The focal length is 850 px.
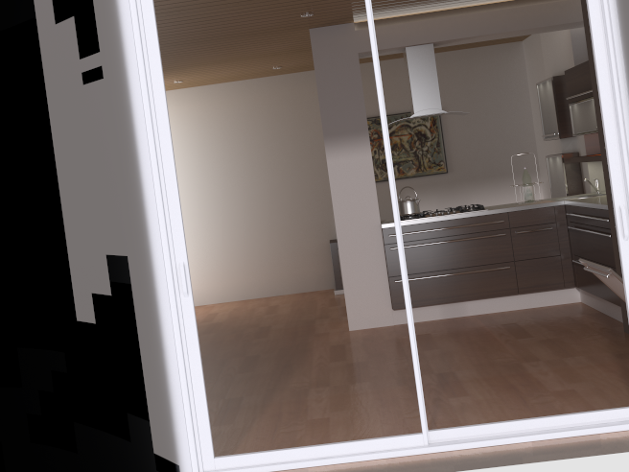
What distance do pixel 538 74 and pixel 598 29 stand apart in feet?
19.5

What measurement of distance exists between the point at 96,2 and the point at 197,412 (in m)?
2.06

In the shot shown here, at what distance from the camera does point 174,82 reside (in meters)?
9.66

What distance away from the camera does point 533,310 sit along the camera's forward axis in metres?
7.48

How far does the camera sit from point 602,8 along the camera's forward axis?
13.3ft

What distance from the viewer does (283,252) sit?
1054 cm

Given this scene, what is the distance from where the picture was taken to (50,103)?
4084 millimetres

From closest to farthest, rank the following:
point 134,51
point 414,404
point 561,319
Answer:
point 134,51 < point 414,404 < point 561,319

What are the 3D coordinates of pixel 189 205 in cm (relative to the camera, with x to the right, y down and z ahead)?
(-156, -37, 1051)

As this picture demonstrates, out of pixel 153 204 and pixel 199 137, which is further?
pixel 199 137

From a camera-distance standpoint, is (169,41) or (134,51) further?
(169,41)

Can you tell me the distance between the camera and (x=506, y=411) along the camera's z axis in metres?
4.70

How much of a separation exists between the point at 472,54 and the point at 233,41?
3861 mm

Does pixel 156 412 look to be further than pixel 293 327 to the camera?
No

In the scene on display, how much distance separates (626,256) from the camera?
4147 mm

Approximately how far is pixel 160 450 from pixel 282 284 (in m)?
6.39

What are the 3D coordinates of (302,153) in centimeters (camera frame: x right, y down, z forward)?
(-15, -102, 1045)

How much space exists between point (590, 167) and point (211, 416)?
4.51 meters

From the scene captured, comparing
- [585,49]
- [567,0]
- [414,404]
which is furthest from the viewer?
[585,49]

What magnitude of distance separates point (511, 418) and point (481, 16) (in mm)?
4071

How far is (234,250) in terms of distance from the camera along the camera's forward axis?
10.5 m

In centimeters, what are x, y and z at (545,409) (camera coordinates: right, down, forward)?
(123, 92, 465)

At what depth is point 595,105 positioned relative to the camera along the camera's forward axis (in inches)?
240
